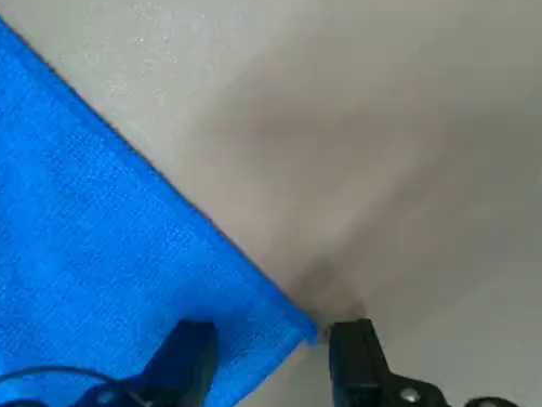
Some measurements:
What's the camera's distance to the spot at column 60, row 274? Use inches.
That's 6.4 in.
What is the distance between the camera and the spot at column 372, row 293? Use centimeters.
That's 16.0 cm.
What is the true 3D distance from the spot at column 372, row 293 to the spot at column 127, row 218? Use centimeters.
Around 9.6 cm, point to point.
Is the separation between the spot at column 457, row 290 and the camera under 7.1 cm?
nope
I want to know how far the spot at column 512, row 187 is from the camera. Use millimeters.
Roughly 146 mm.
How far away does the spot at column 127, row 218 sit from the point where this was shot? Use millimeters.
It's about 155 mm away.
